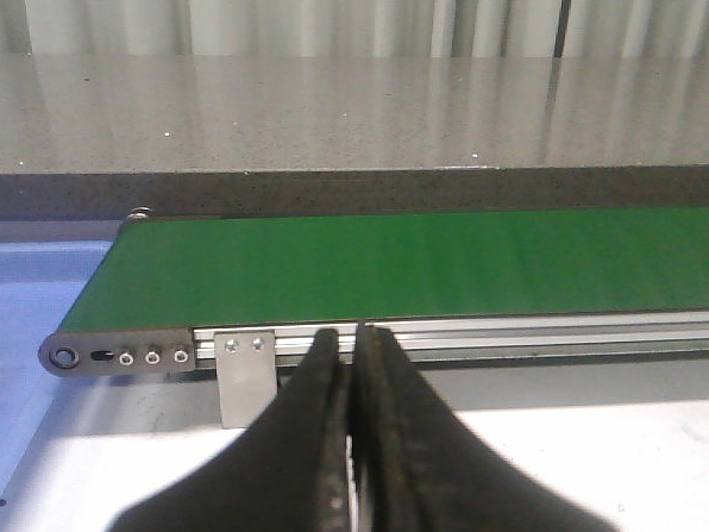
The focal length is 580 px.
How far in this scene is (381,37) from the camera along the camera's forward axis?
40.77 inches

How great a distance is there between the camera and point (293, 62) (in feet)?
3.27

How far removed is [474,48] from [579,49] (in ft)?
0.66

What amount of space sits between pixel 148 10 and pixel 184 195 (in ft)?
2.18

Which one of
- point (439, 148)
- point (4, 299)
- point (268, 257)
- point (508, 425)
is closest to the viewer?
point (508, 425)

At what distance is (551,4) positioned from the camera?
1043 millimetres

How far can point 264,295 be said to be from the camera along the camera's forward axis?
1.180 ft

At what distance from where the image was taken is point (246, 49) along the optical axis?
1.06 metres

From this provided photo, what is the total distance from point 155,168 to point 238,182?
0.07 meters

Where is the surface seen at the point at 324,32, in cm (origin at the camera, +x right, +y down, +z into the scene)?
(-5.5, -42.3, 104.2)

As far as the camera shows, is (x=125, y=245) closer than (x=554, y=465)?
No

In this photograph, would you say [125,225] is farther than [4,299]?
No

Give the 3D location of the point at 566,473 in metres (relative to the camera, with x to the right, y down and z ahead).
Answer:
(0.118, 0.115, 0.333)

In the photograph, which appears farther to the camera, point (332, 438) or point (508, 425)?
point (508, 425)

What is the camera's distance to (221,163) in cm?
50.1

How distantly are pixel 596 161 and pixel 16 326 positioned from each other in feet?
1.62

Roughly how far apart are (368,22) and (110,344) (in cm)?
87.7

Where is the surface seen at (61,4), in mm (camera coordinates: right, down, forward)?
(-498, -445, 980)

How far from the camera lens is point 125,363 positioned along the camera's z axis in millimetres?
322

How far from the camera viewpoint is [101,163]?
497mm

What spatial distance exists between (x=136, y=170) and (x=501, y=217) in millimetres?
302

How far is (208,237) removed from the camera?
16.93 inches

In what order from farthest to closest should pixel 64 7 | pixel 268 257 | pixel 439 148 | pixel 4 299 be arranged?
pixel 64 7
pixel 439 148
pixel 4 299
pixel 268 257
